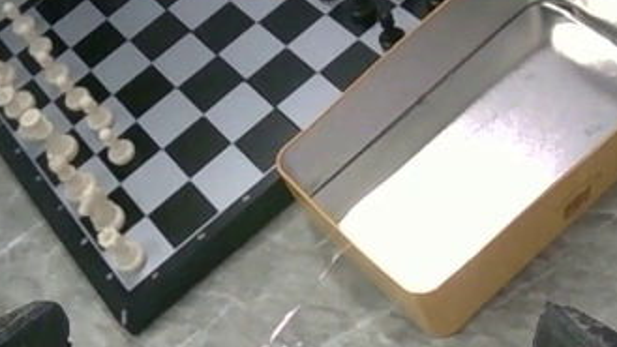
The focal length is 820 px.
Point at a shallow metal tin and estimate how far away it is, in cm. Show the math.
Pixel: (533, 87)
Edges: (419, 26), (587, 206)
Apparent size = √((587 - 419)² + (206 - 26)²) = 246 px
Actual size ≈ 12.9 cm
Depth = focal length × actual size / apparent size = 820 × 12.9 / 246 = 43.0 cm
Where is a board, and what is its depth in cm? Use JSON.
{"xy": [201, 40], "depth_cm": 51.2}
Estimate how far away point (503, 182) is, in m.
0.417
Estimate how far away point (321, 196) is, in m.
0.440
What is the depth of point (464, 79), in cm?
45.1
